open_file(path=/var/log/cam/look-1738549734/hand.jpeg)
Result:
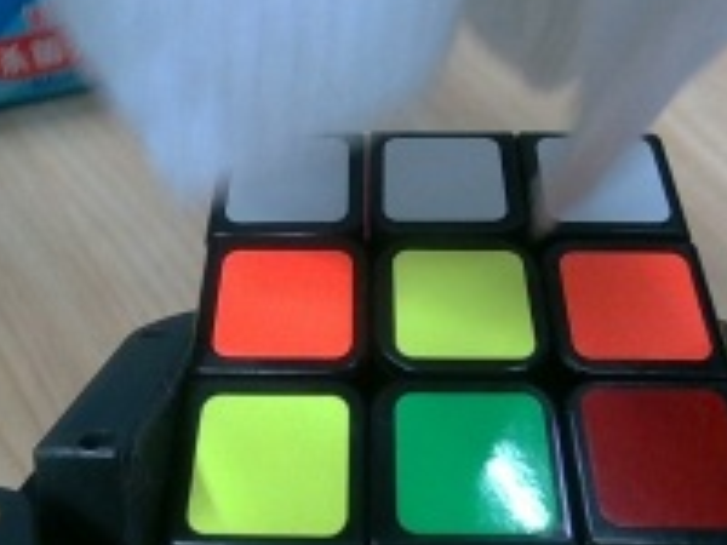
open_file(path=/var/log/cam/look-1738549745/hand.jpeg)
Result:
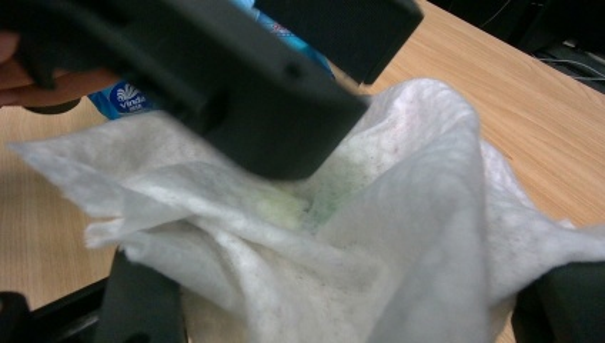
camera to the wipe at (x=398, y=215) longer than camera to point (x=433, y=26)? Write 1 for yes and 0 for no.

0

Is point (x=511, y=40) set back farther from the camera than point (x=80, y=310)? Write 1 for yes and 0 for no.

1

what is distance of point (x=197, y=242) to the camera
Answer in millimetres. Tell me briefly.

Approximately 69 mm.

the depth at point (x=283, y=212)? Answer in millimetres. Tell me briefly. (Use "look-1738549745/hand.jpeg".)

I'd say 80 mm.

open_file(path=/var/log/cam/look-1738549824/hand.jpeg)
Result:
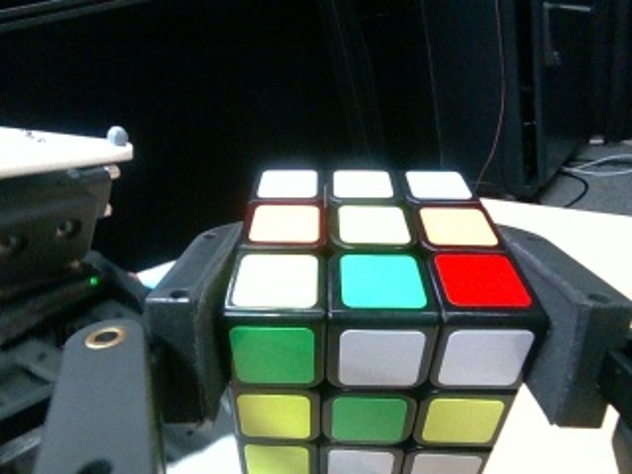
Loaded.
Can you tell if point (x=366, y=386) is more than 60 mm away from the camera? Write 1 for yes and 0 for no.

1

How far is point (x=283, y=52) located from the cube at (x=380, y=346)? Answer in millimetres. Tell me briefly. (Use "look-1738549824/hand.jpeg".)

Roughly 1338 mm.

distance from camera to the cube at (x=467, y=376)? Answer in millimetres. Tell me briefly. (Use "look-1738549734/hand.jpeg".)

Around 83 mm.

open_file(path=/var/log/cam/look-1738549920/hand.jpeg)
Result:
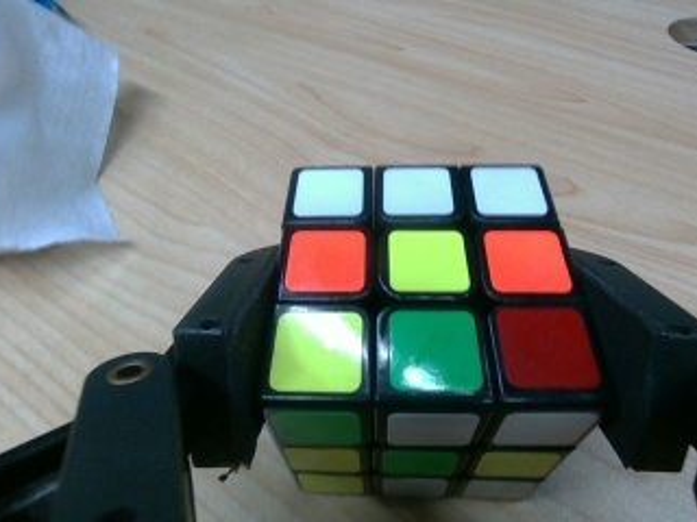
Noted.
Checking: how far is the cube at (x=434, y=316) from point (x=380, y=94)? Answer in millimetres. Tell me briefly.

Straight line: 176 mm.

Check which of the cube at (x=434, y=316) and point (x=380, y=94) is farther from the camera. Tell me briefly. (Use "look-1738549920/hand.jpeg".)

Point (x=380, y=94) is deeper.

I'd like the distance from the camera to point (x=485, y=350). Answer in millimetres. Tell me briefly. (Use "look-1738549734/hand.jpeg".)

Its depth is about 85 mm.

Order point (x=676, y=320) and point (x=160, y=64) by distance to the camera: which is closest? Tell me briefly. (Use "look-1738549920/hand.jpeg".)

It's point (x=676, y=320).

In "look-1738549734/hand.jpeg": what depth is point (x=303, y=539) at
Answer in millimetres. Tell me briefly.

Somewhere near 72 mm.

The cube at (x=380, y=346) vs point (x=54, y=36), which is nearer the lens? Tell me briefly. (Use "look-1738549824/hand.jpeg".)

Going with the cube at (x=380, y=346).

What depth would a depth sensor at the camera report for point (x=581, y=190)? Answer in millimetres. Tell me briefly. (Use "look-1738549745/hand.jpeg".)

Around 256 mm.

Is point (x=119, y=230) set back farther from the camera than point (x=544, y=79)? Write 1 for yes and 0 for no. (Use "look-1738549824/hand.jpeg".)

0

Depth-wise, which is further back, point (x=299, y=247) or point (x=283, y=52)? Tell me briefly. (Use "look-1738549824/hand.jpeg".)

That's point (x=283, y=52).

